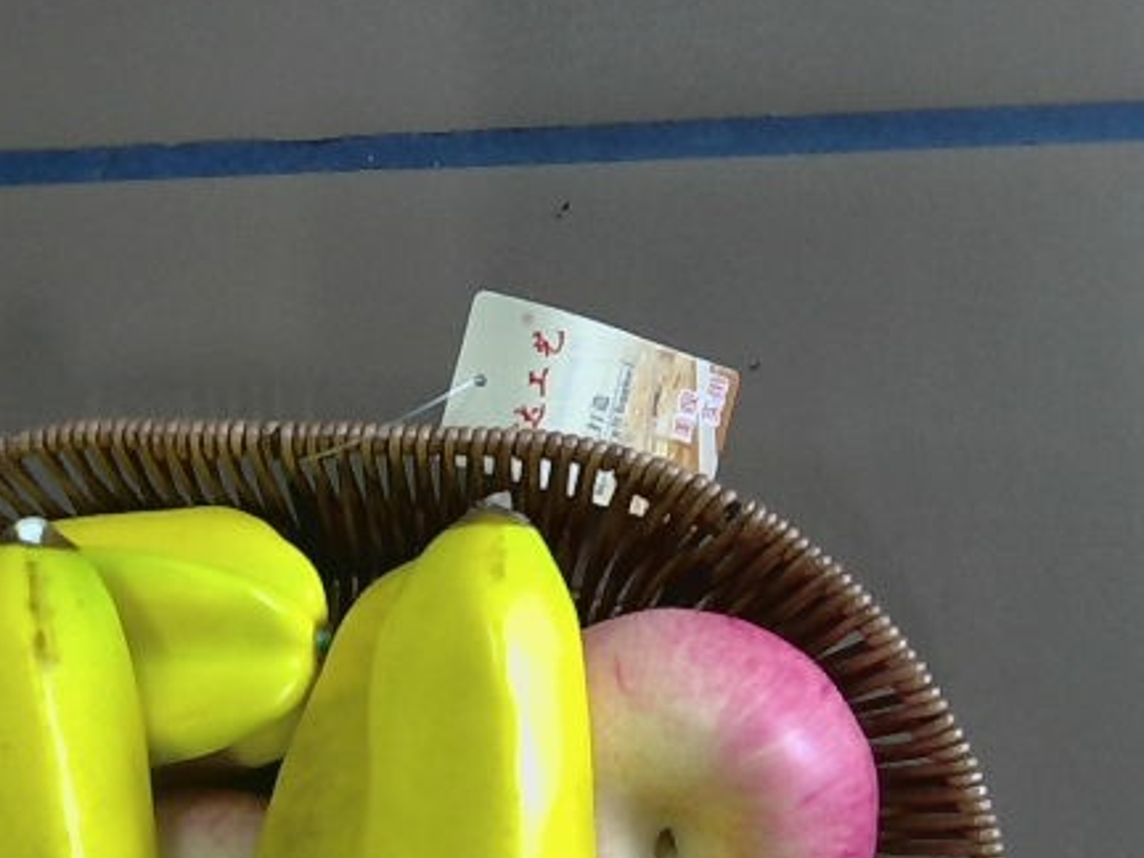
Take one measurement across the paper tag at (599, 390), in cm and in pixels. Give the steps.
Physical size ≈ 7.2 cm
Edges: (458, 355), (728, 422)
Size in pixels = √((728 - 458)² + (422 - 355)²) = 278 px
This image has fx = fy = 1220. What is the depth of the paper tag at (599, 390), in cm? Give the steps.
Distance from the camera = focal length · physical size / size in pixels = 1220 · 7.2 / 278 = 31.6 cm
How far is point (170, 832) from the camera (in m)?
0.261
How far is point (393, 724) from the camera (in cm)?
21.6
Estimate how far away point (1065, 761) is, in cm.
30.1
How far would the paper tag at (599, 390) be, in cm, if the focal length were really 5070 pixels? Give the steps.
Distance from the camera = focal length · physical size / size in pixels = 5070 · 7.2 / 278 = 131.3 cm
